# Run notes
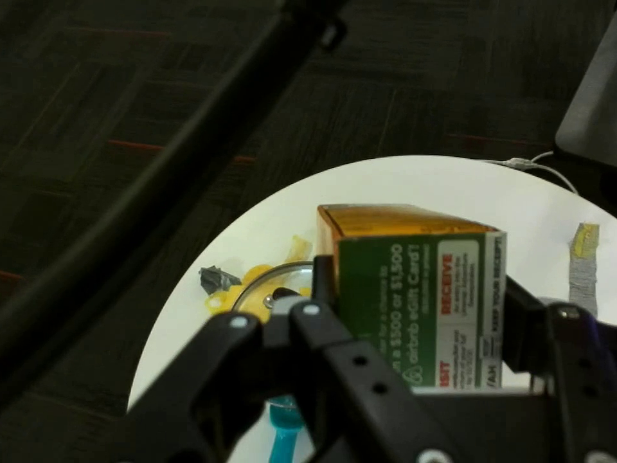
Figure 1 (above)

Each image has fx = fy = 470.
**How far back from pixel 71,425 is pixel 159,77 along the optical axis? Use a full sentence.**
From the camera, pixel 159,77 is more distant than pixel 71,425 by 0.71 m.

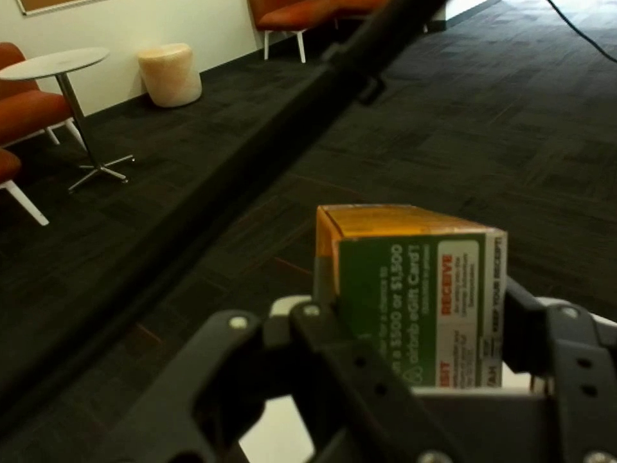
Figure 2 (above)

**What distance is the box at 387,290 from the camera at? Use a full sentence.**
The camera is separated from the box at 387,290 by 0.14 m.

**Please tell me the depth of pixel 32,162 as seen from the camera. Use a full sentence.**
The distance from the camera to pixel 32,162 is 3.60 m.

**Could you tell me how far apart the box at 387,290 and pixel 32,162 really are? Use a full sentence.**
A string stretched from the box at 387,290 to pixel 32,162 would measure 4.09 m.

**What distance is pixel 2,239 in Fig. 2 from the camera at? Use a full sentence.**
From the look of it, pixel 2,239 in Fig. 2 is 2.66 m from the camera.

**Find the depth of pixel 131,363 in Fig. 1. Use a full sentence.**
Looking through the camera, pixel 131,363 in Fig. 1 is about 1.34 m away.

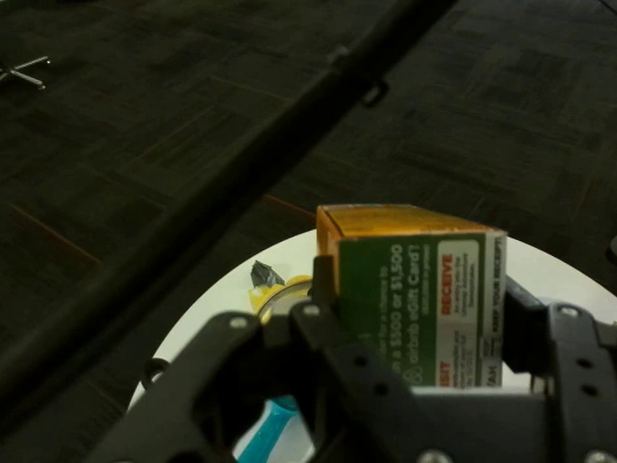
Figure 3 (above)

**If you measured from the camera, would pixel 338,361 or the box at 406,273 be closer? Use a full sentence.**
Of pixel 338,361 and the box at 406,273, nearest the camera position is pixel 338,361.

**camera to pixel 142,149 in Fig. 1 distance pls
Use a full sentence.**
Pixel 142,149 in Fig. 1 is at a depth of 1.78 m.

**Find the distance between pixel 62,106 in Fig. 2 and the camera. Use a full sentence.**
From where the picture was taken, pixel 62,106 in Fig. 2 is about 3.24 m away.

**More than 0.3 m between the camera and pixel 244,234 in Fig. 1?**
Yes.

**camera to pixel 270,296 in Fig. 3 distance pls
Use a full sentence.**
Along the camera's viewing axis, pixel 270,296 in Fig. 3 is 0.58 m out.

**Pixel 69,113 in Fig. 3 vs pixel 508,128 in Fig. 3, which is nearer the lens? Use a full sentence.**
In the depth comparison of pixel 69,113 in Fig. 3 and pixel 508,128 in Fig. 3, the closer one is pixel 508,128 in Fig. 3.

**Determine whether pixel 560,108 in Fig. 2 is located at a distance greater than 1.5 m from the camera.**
Yes.

